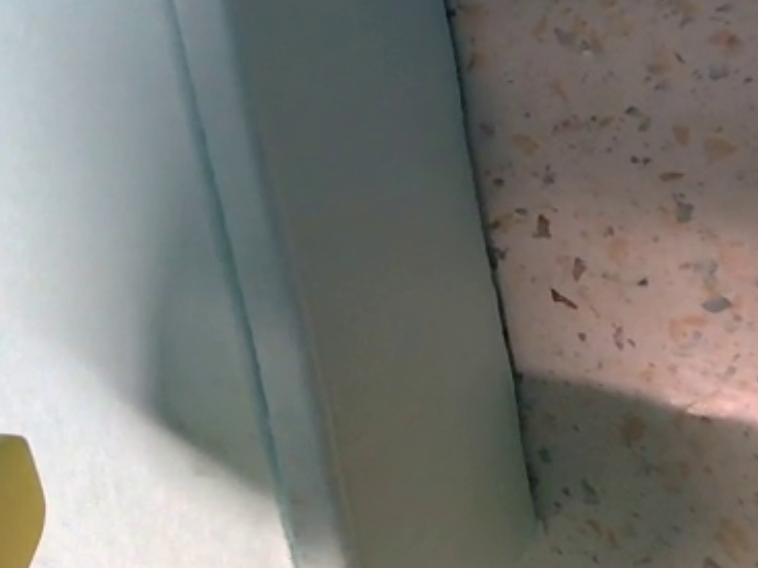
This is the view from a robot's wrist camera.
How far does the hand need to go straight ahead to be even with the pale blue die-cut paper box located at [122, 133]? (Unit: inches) 0.6 inches from the fingertips.
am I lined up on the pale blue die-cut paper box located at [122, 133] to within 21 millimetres No.
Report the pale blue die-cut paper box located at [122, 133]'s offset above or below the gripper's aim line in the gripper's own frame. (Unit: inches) Move 1.4 inches up.
